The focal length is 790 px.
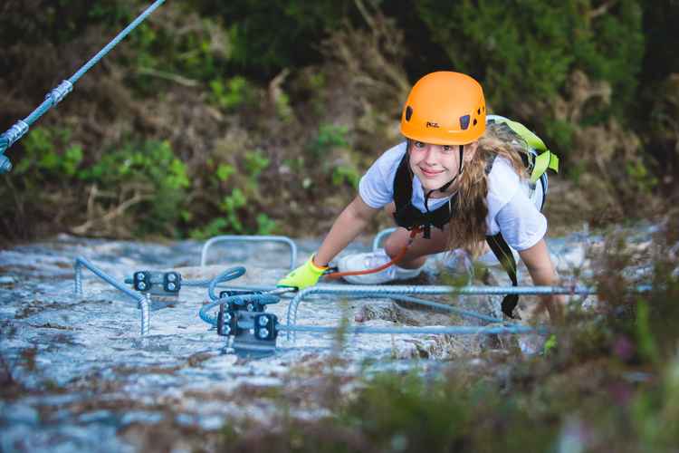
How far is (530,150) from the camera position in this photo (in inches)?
174

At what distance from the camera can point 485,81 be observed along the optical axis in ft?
27.2

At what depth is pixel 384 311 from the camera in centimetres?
459

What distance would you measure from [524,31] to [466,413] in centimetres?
645

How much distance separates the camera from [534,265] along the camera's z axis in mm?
4055

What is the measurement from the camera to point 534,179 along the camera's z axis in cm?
433

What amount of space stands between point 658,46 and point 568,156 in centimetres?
165

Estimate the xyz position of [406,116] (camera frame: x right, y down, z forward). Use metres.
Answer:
(0.35, -0.57, 4.11)

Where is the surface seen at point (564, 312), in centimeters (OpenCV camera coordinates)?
(91, 35, 320)

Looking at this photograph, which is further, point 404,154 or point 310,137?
point 310,137

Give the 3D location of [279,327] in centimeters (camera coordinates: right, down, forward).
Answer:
(-26, 44, 343)

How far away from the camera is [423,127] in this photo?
13.3 feet

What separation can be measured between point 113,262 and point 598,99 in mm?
5261

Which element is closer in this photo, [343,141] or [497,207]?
[497,207]

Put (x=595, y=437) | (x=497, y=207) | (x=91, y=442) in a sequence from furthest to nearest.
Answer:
(x=497, y=207), (x=91, y=442), (x=595, y=437)

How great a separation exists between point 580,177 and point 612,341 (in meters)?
5.77

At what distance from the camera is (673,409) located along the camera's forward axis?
206cm

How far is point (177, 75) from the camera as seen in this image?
8969 mm

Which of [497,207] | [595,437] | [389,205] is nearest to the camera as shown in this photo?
[595,437]

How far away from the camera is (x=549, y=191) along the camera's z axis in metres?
8.20

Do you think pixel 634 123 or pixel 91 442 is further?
pixel 634 123

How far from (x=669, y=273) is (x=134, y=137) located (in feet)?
20.7

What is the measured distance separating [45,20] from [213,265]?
3850 mm
